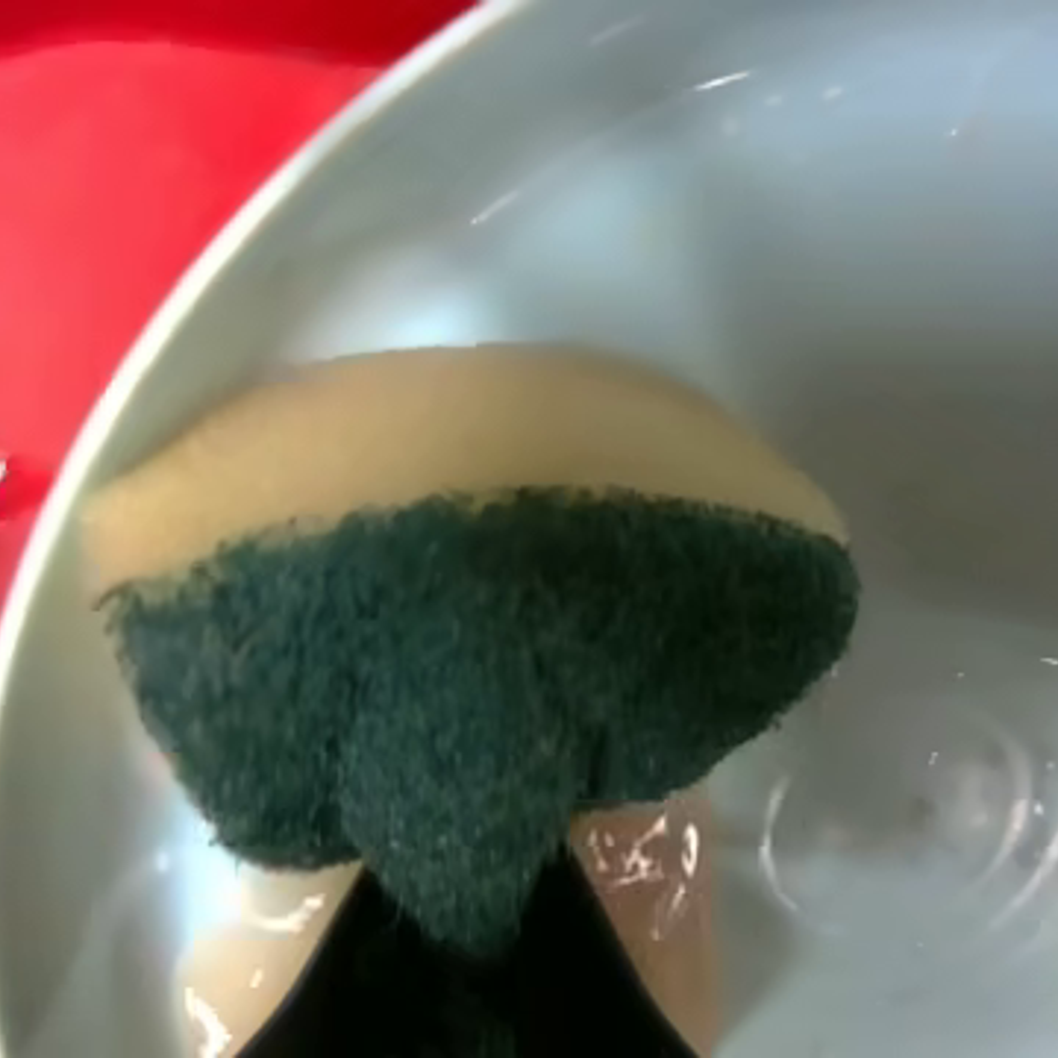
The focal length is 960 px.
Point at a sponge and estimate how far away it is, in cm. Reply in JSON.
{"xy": [480, 586], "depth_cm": 7.1}
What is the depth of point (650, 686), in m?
0.076
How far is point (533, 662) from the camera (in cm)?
7.3
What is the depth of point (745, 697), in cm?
8.0
